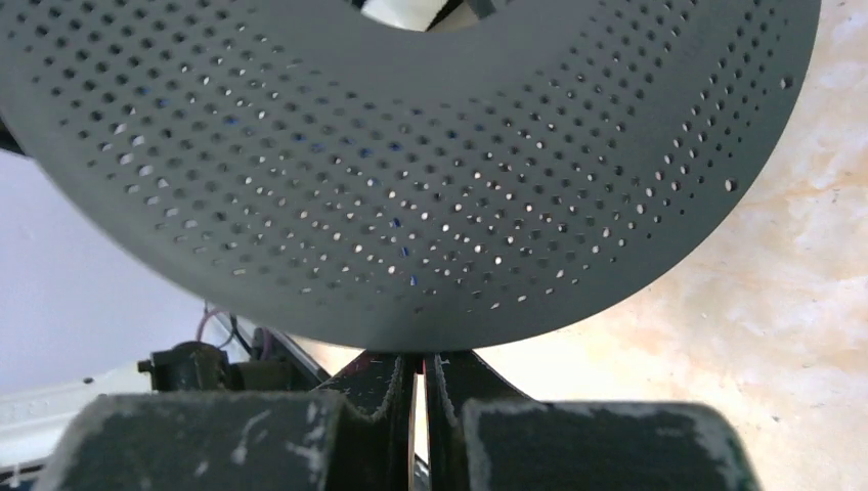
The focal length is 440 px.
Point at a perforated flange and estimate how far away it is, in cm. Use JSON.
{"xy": [414, 191], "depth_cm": 9.5}
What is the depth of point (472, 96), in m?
0.097
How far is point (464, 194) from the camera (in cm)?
9.8
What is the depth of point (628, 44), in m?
0.102
